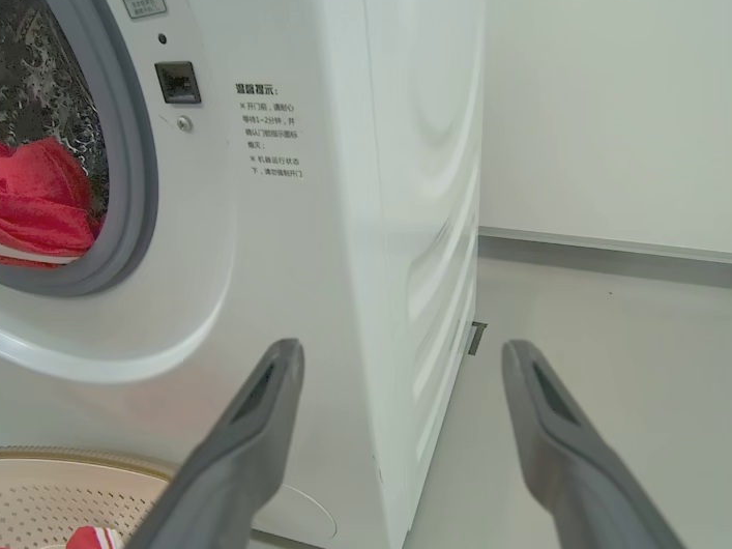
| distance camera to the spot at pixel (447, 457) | 62.6 cm. |
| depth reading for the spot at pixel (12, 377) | 49.4 cm. |
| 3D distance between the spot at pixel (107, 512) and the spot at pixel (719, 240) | 97.2 cm. |
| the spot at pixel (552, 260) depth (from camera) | 102.6 cm. |
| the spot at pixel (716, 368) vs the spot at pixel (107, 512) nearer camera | The spot at pixel (107, 512). |
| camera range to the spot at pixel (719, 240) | 83.1 cm. |
